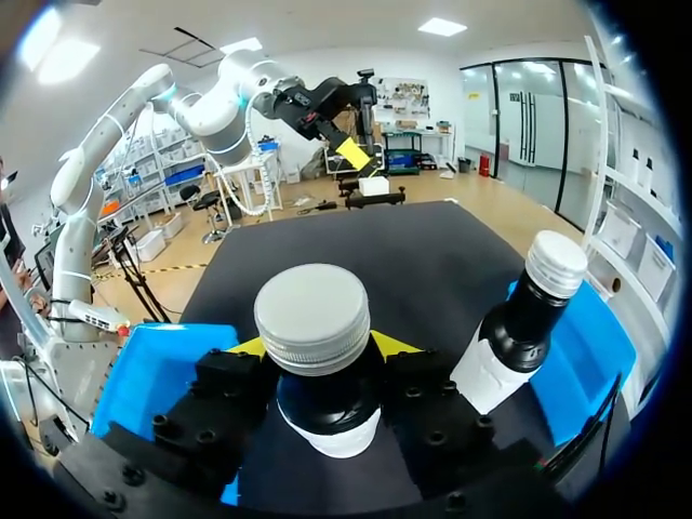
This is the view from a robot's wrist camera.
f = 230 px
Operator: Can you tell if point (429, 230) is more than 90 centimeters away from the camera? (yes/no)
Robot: no
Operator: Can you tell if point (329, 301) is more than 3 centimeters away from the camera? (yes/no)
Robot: yes
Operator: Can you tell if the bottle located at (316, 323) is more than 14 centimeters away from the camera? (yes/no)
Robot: no
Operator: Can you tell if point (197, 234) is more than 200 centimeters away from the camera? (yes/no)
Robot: yes
